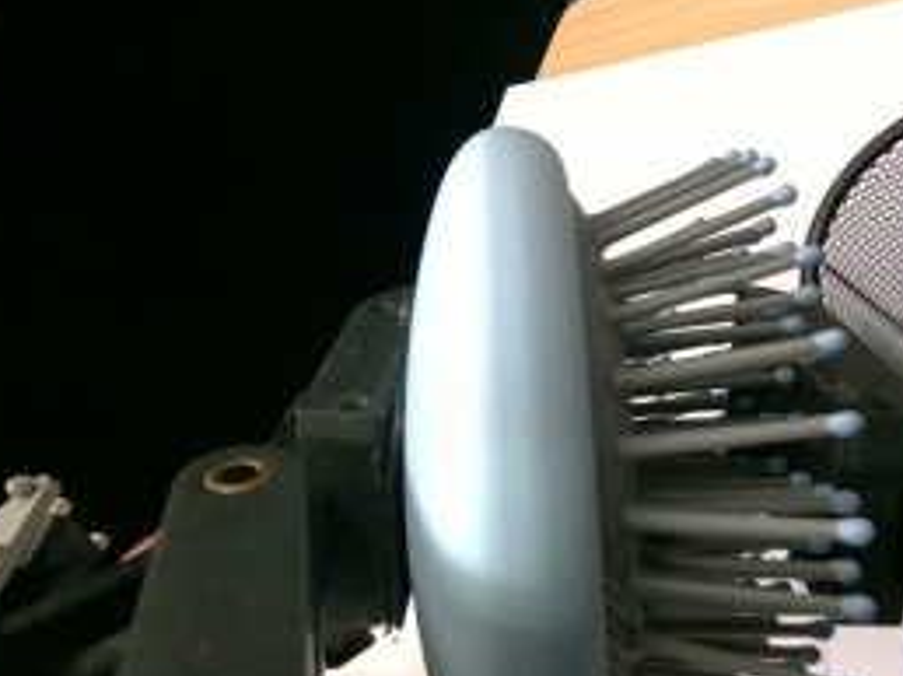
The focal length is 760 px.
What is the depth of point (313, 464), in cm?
7.2
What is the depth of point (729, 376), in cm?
8.3
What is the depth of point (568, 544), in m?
0.06
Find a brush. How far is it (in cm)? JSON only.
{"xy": [638, 565], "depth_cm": 7.7}
